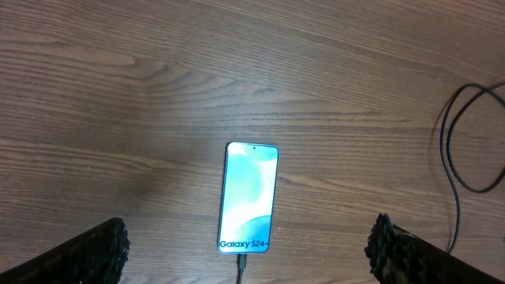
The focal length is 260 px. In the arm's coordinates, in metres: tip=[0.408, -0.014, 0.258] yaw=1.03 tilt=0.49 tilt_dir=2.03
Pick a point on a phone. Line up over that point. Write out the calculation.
Phone: pixel (251, 158)
Where the gripper would land: (199, 157)
Gap right in the image ~ 0.072 m
Gap up in the image ~ -0.003 m
Image right, in the arm's axes = (cos(yaw), sin(yaw)) = (cos(1.03), sin(1.03)) = (0.515, 0.857)
Image up, in the arm's axes = (-sin(yaw), cos(yaw)) = (-0.857, 0.515)
Move = gap right * image right + gap up * image up = 0.072 * (0.515, 0.857) + (-0.003) * (-0.857, 0.515) = (0.040, 0.060) m
Target = tip + move = (0.408, -0.014) + (0.040, 0.060) = (0.448, 0.046) m
Length of the move = sqrt(0.040**2 + 0.060**2) = 0.072 m
Already lined up (within 0.02 m)? 0.072 >= 0.02, so no
